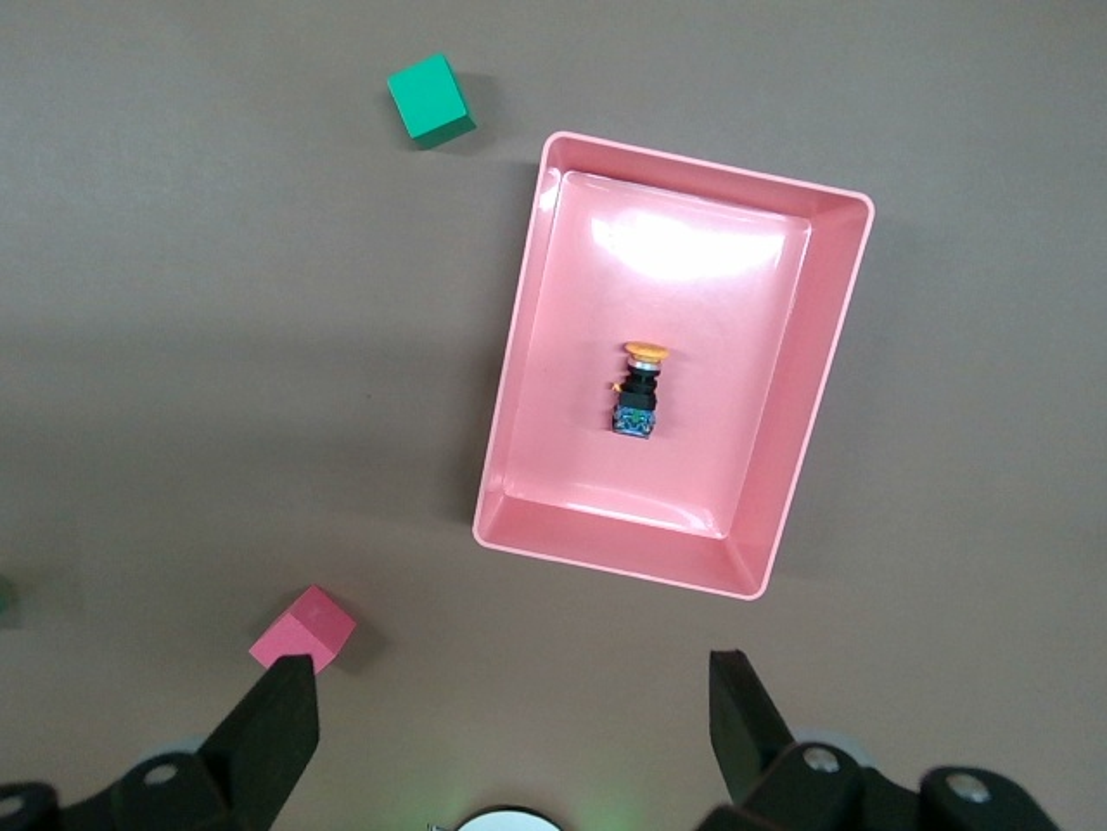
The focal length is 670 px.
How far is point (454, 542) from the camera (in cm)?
64.9
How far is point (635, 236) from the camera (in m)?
0.576
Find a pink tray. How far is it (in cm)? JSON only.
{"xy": [720, 264], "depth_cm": 57.7}
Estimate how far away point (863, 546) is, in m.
0.628
